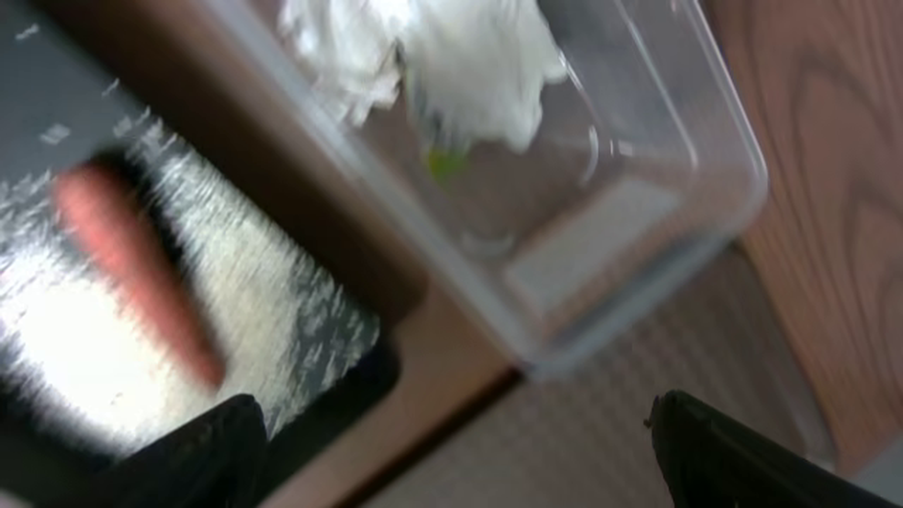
Does the carrot near (102, 213) appear on the right-hand side relative to the gripper? Answer in JSON.
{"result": false}

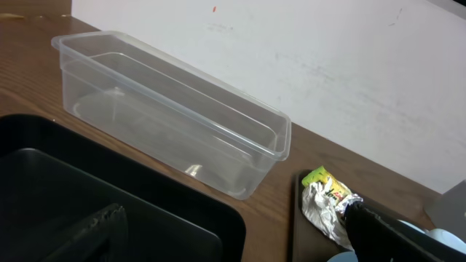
Does the black tray near (60, 169) appear on the right-hand side relative to the gripper? Answer in JSON.
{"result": false}

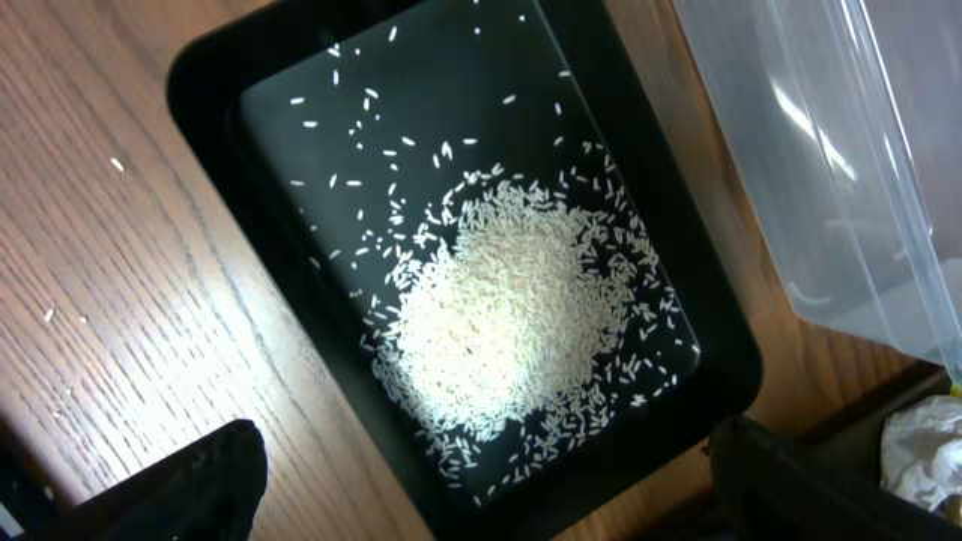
Does the black tray near (251, 158) appear on the right-hand side relative to the gripper? Answer in JSON.
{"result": false}

